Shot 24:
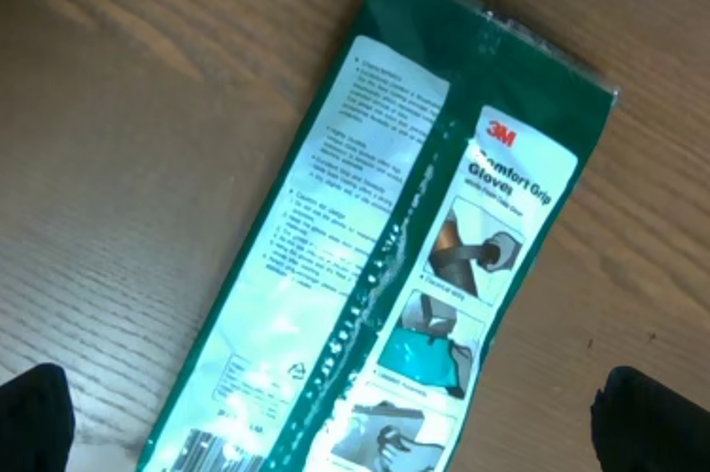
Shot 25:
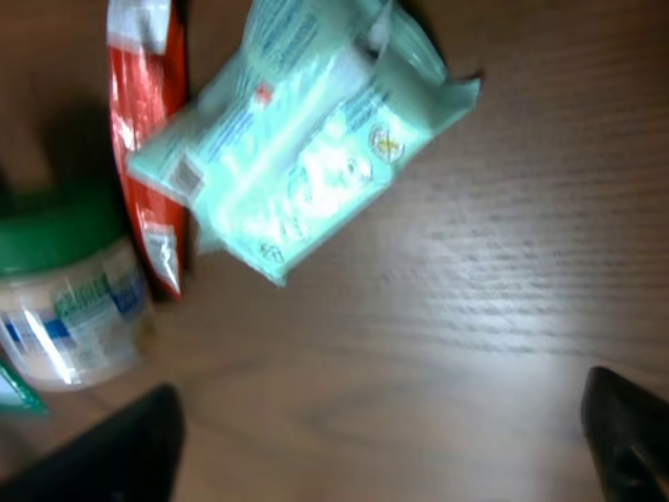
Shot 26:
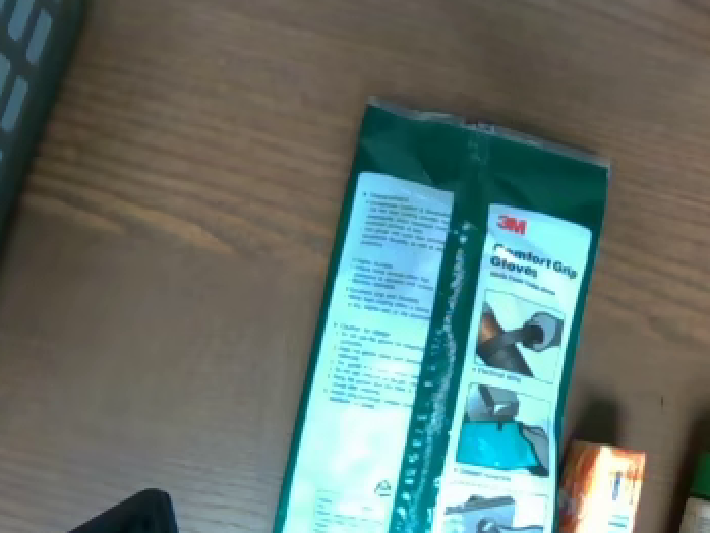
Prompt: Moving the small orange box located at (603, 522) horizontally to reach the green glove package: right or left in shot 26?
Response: Left

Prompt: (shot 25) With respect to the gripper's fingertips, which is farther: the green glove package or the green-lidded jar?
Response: The green-lidded jar

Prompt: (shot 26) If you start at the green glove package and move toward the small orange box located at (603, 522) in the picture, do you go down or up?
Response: Down

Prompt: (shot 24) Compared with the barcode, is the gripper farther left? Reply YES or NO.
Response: NO

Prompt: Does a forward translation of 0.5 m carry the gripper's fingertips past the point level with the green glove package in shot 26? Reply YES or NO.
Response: YES

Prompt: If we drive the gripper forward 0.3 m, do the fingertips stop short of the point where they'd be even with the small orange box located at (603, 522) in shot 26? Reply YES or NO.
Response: NO

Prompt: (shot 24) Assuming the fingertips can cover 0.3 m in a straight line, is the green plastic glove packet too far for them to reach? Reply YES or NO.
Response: NO

